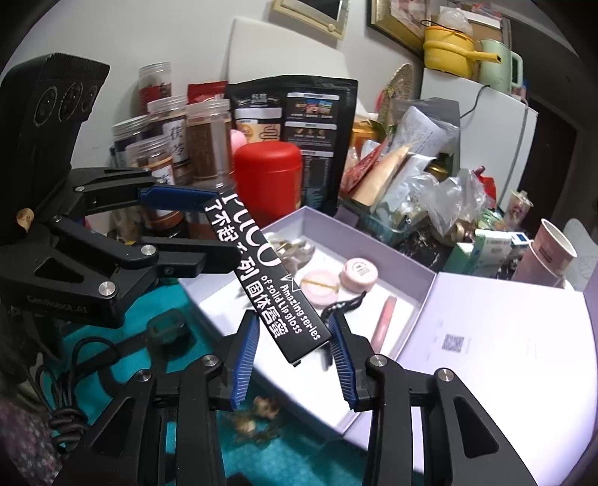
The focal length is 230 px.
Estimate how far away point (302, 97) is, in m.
0.323
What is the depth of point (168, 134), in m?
0.241
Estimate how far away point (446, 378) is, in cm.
6.0
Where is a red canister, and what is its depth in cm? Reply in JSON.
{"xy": [267, 168], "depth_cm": 28.8}
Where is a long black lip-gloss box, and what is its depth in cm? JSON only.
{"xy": [262, 277], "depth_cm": 12.1}
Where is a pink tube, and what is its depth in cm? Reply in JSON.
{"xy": [385, 318], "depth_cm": 25.4}
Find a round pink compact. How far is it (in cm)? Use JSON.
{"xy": [358, 276], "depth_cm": 29.4}
